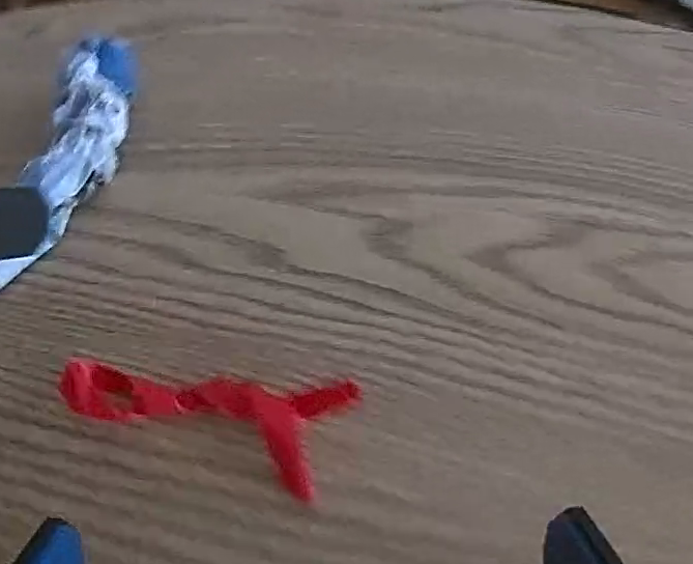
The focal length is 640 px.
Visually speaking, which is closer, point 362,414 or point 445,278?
point 362,414

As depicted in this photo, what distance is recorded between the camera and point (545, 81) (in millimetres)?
269

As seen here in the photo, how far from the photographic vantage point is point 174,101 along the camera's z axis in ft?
0.899

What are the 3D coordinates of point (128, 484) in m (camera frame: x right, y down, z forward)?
(-0.057, 0.052, 0.153)

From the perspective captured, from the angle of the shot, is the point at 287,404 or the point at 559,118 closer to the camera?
the point at 287,404

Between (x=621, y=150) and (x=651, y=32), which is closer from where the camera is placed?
(x=621, y=150)

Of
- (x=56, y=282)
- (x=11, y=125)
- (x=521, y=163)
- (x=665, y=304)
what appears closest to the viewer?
(x=665, y=304)

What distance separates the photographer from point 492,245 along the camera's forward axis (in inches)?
7.93

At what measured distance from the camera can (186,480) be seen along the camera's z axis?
153 millimetres

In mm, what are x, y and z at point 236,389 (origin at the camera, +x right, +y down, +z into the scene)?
(-30, 29, 168)

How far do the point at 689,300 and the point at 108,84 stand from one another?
0.236m

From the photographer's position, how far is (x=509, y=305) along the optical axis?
0.606ft

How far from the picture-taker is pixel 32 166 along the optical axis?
213 millimetres

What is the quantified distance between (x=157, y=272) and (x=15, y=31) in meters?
0.291

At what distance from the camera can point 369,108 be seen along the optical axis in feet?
0.844

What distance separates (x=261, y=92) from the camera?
0.272 meters

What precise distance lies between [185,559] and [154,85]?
22.6 centimetres

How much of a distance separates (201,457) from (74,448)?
3.8 centimetres

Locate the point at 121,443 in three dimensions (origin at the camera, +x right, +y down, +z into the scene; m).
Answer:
(-0.061, 0.043, 0.161)

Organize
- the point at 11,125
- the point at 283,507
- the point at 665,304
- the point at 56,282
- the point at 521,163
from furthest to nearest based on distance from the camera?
1. the point at 11,125
2. the point at 521,163
3. the point at 56,282
4. the point at 665,304
5. the point at 283,507

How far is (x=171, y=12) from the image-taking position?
0.346 m

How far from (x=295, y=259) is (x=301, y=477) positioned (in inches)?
2.95
